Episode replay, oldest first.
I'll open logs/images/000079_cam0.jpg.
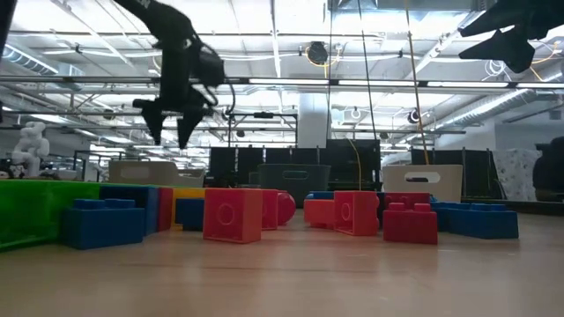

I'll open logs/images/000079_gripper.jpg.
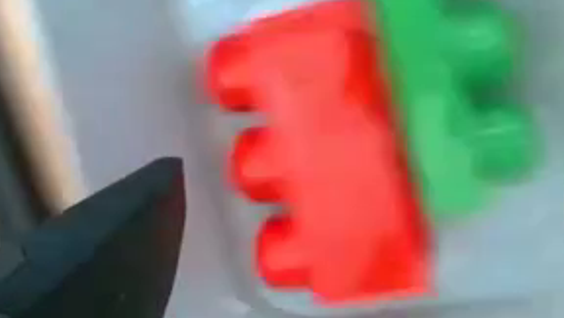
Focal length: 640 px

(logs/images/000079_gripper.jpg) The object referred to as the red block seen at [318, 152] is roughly 9.7 centimetres long.
